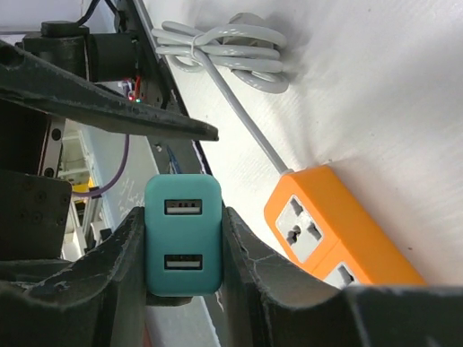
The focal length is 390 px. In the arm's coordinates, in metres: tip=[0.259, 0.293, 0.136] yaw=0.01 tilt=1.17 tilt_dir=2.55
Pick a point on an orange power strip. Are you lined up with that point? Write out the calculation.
Orange power strip: pixel (336, 244)
Going straight down, the gripper lands at: (401, 165)
Offset right in the image ≈ -0.010 m
Offset up in the image ≈ -0.046 m
Image right, in the arm's axes = (cos(yaw), sin(yaw)) = (cos(0.01), sin(0.01)) = (1.000, 0.010)
Image up, in the arm's axes = (-sin(yaw), cos(yaw)) = (-0.010, 1.000)
Move = offset right · image right + offset up · image up = -0.010 · (1.000, 0.010) + (-0.046) · (-0.010, 1.000) = (-0.010, -0.046) m
Target = tip + move = (0.259, 0.293) + (-0.010, -0.046) = (0.249, 0.247) m
Distance to move = √((-0.010)² + (-0.046)²) = 0.047 m
Lined up (within 0.02 m)? 0.047 ≥ 0.02, so no
